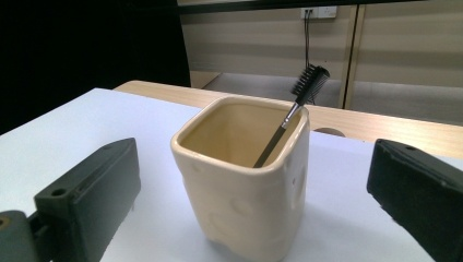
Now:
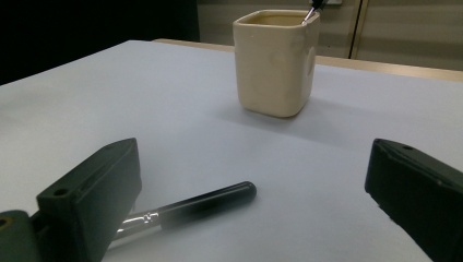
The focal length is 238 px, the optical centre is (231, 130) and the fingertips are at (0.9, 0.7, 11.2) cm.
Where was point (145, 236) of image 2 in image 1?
out of view
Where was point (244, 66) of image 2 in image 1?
[196, 199]
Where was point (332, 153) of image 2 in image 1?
out of view
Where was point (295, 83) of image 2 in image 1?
[275, 231]
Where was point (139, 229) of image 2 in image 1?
out of view
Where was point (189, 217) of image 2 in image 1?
out of view
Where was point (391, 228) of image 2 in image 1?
out of view
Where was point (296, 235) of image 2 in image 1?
out of view
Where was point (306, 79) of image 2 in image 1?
[293, 210]
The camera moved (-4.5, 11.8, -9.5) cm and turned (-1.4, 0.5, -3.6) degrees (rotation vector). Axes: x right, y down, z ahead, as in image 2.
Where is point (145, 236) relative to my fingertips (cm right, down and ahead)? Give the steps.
Same point in image 1: out of view, so can't triangulate
Depth by eye ≈ 18.1 cm
Right of the camera = (x - centre x) × depth / focal length = (145 - 231) × 18.1 / 238 = -6.5 cm
Down from the camera = (y - centre y) × depth / focal length = (236 - 130) × 18.1 / 238 = 8.1 cm
From the fingertips = (right, down, depth) - fingertips = (-6.5, 8.1, 18.1) - (0.9, 0.7, 11.2) = (-7.4, 7.4, 6.9) cm
Would closing now pinch that exact spot? no
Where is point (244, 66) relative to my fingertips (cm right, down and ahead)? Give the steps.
Same point in image 1: (196, 199)
Lens distortion: small
Without the rotation = (196, 199) rotated by (1.4, -0.5, 3.6) degrees = (190, 190)
Parallax in y = 190 - 66 = 124 px
Pixels from centre = 190 - 130 = 60 px
Depth = (focal length × move down - pixels from centre × move ahead) / parallax = (238 × 11.8 - 60 × (-9.5)) / 124 = (2808.4 - (-570)) / 124 = 3378.4 / 124 = 27.2 cm
Right of the camera = (x - centre x) × depth / focal length = (244 - 231) × 27.2 / 238 = 1.5 cm
Down from the camera = (y - centre y) × depth / focal length = (66 - 130) × 27.2 / 238 = -7.3 cm
From the fingertips = (right, down, depth) - fingertips = (1.5, -7.3, 27.2) - (0.9, 0.7, 11.2) = (0.6, -8.0, 16.0) cm
Would closing now pinch that exact spot? no
